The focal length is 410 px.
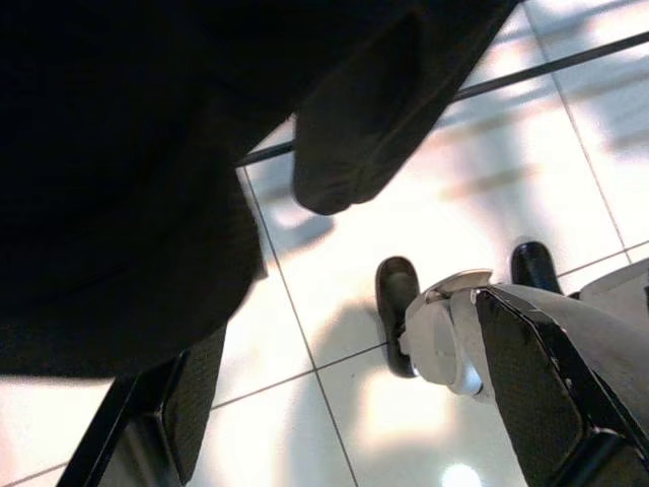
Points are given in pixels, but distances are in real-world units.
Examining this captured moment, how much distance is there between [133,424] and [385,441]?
0.620 metres

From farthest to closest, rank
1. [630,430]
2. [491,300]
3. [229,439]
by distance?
1. [229,439]
2. [491,300]
3. [630,430]

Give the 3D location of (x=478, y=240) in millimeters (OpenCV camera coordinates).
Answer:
(238, -1, 655)

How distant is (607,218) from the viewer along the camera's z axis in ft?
2.232

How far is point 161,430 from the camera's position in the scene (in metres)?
0.068

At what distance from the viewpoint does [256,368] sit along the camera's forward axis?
617 mm

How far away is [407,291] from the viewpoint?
24.25 inches

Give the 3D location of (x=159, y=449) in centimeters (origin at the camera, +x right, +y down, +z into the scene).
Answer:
(-2.9, 3.6, 7.0)

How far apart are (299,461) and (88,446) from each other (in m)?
0.612

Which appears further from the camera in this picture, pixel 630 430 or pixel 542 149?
pixel 542 149

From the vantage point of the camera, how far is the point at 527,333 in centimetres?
8.3

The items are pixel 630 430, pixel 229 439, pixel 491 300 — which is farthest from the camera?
pixel 229 439

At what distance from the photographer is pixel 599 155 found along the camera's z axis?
691mm

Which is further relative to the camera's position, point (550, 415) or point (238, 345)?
point (238, 345)

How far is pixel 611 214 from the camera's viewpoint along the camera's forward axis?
681mm

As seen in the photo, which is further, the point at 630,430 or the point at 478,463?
the point at 478,463

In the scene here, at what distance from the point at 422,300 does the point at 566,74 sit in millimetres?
565

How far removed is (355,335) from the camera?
0.629 meters

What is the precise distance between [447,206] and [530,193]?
0.144 m

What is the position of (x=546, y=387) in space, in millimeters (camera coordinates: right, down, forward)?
(40, 27, 75)

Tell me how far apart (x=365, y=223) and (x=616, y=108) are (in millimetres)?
480

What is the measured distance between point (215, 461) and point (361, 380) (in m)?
0.241

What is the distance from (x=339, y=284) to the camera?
2.086 feet
